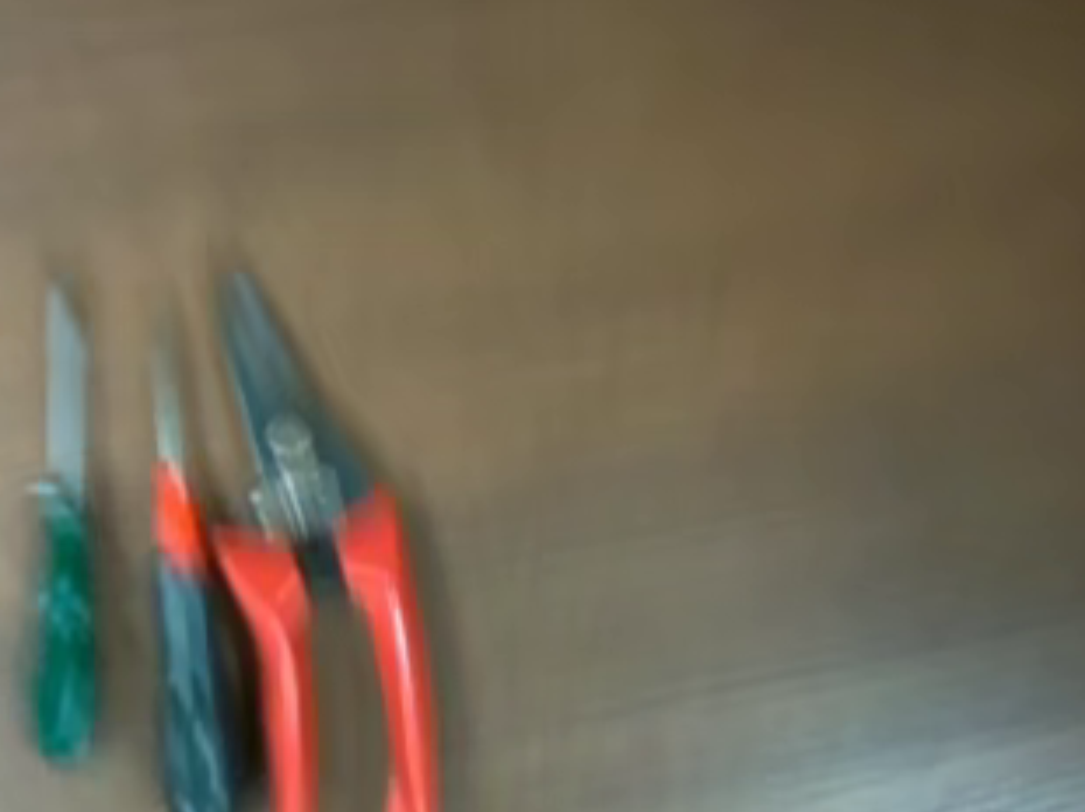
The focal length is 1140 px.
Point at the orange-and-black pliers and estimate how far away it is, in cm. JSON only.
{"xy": [327, 537], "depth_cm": 32.3}
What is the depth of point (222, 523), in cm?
32.6
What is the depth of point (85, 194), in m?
0.328
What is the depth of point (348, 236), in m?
0.334
